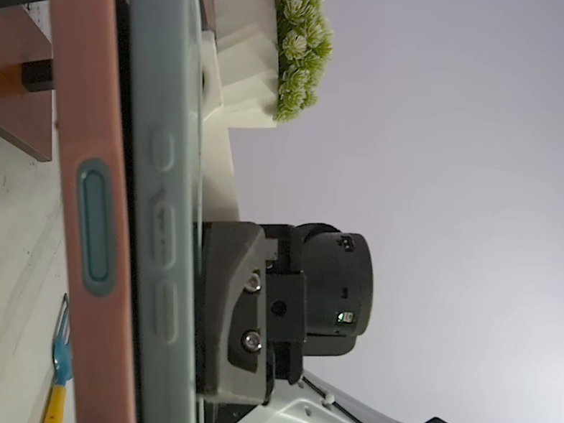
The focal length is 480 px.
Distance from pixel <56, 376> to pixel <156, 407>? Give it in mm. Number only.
570

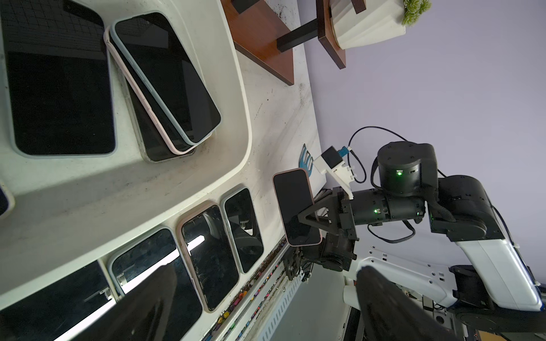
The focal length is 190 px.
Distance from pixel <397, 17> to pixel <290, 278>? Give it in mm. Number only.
573

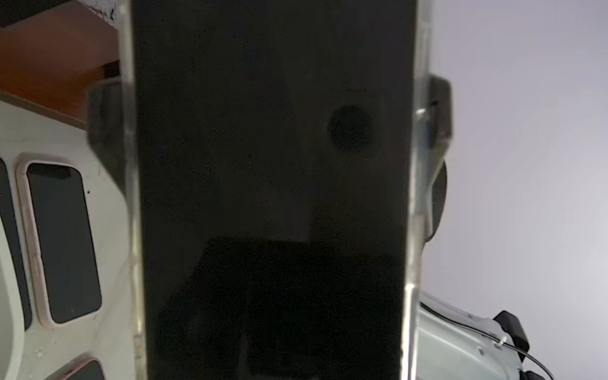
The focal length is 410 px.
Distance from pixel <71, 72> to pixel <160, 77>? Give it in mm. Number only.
438

